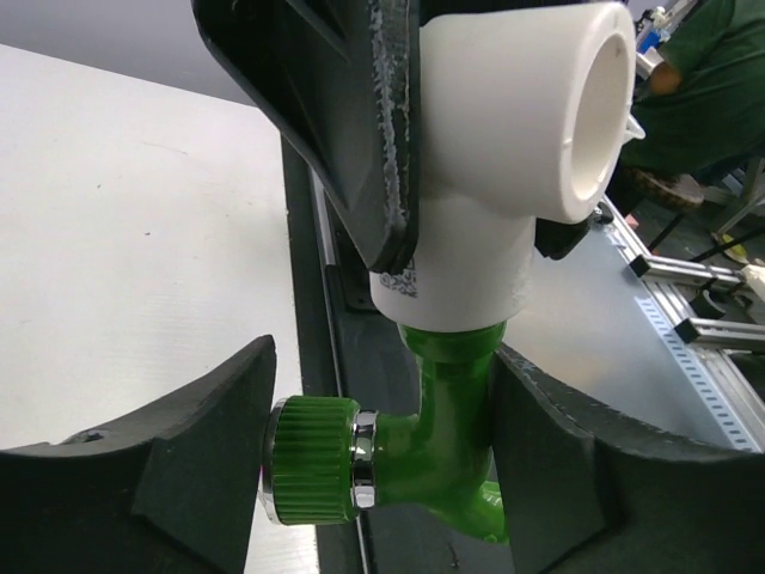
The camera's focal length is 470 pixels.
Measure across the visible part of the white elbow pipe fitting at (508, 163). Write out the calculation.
True span ≈ 3.4 cm
Opposite edges: (422, 146), (606, 183)
Apparent span = √((606 − 422)² + (183 − 146)²) = 188 px
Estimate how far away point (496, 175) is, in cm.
7.7
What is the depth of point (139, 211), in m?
0.440
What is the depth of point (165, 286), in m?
0.396
